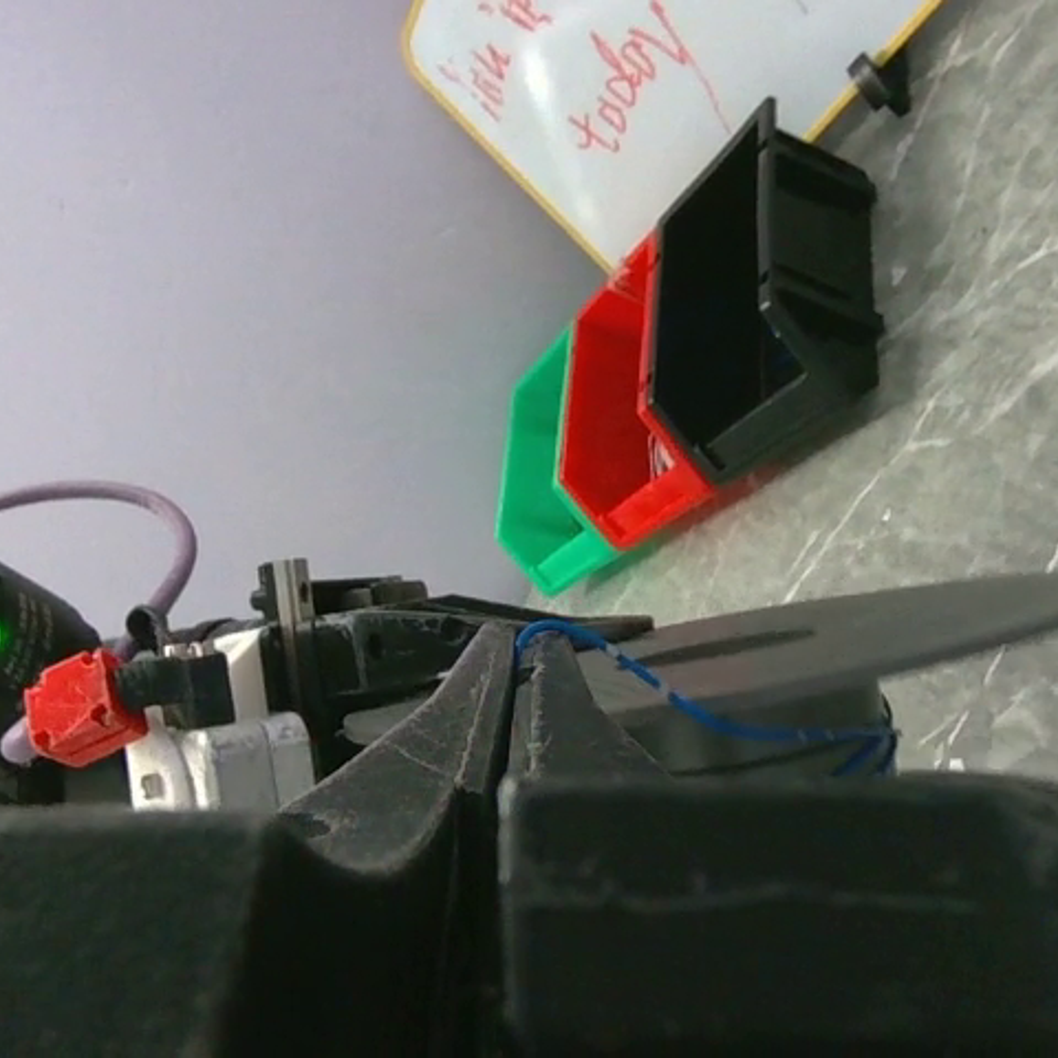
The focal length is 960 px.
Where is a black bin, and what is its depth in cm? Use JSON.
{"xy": [796, 325], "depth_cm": 46.8}
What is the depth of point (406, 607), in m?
0.301
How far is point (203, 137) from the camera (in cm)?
71.5
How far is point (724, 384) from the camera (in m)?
0.587
